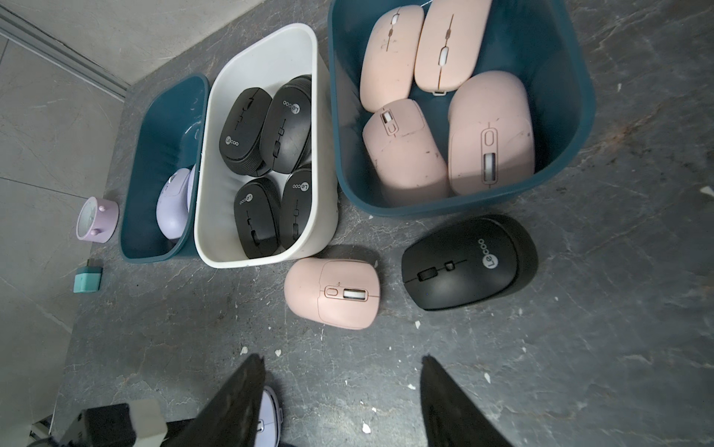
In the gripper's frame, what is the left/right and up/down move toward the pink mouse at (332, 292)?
left 12 mm / down 64 mm

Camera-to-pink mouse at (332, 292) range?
225 mm

